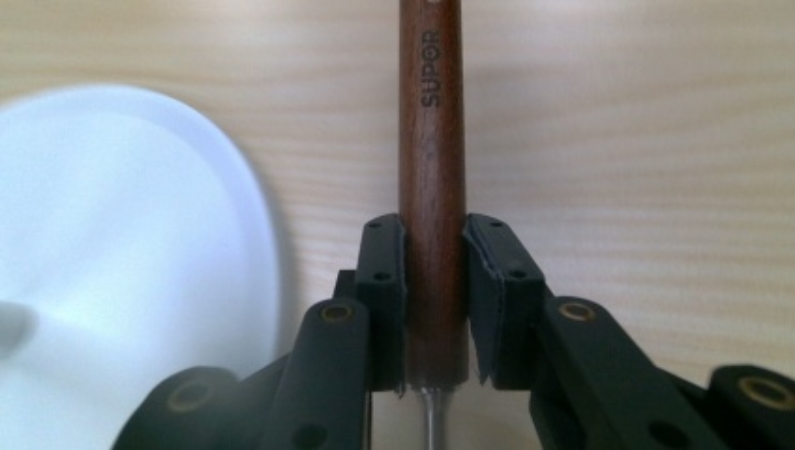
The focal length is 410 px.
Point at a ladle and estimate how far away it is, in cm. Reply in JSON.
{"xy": [432, 188], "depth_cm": 9.3}
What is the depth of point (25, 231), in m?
0.16
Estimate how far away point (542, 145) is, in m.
0.15
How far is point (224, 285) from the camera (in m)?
0.14
